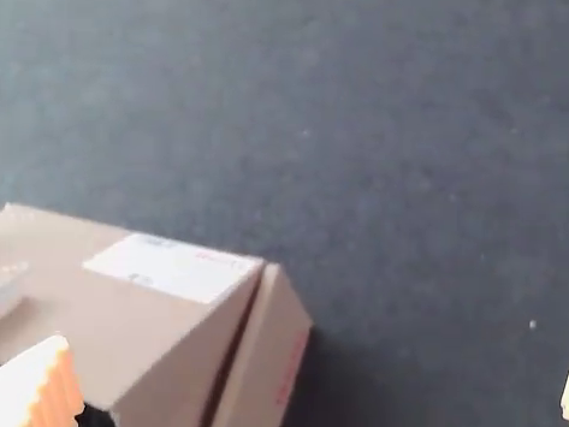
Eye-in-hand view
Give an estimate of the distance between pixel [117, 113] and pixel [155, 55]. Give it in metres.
~0.062 metres
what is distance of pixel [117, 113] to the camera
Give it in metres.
It's about 0.498 metres away.
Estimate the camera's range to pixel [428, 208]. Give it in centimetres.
Looks like 40.1 centimetres.
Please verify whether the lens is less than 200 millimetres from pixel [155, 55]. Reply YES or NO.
NO
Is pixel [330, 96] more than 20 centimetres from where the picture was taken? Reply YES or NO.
YES
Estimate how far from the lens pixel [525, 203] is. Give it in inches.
15.3 inches.
